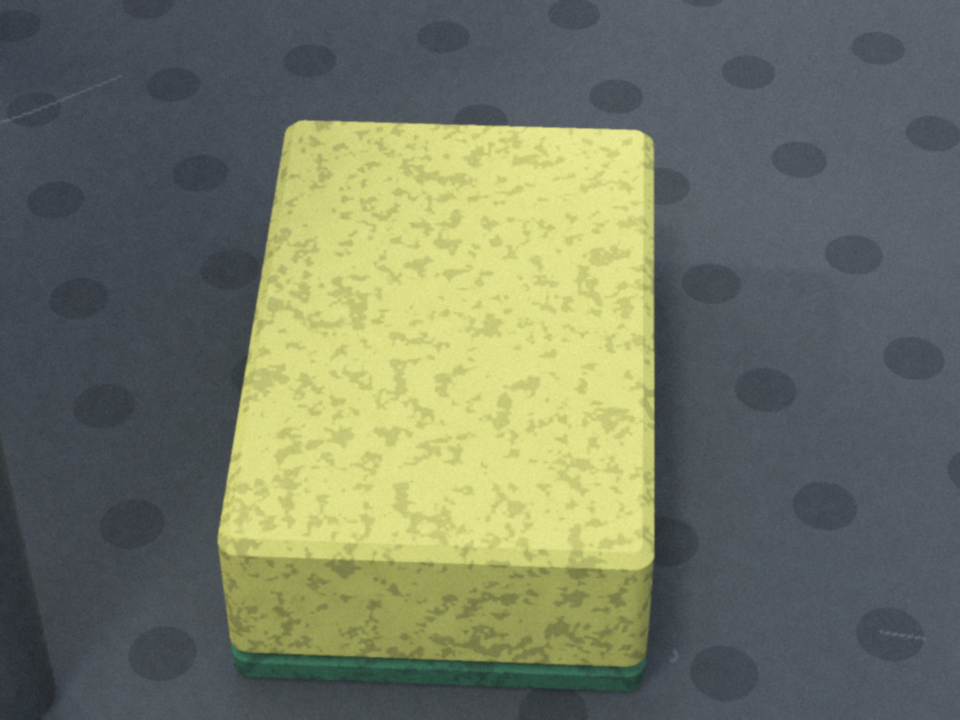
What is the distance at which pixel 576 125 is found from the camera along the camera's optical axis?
0.517 meters

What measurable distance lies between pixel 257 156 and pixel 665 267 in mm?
93

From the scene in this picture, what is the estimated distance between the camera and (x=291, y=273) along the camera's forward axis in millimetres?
432

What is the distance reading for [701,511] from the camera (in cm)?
43.9

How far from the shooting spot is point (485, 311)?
0.425m

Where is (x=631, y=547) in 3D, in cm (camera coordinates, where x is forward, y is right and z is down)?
(38.6, 2.5, 3.1)

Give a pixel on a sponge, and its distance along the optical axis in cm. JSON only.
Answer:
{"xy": [449, 411], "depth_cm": 40.8}

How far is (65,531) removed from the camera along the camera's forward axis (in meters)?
0.436

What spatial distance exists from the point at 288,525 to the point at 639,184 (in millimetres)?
105

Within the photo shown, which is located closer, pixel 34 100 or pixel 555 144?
pixel 555 144

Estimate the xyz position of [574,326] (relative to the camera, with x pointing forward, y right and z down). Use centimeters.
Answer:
(42.2, 1.7, -0.6)

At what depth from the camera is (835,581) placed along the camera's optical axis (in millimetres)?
427

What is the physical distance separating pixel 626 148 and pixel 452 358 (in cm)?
6.6

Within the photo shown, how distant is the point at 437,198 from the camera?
44.6 cm

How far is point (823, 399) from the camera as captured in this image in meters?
0.459

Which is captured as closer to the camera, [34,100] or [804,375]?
[804,375]

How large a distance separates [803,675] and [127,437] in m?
0.136

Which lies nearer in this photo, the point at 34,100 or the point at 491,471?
the point at 491,471
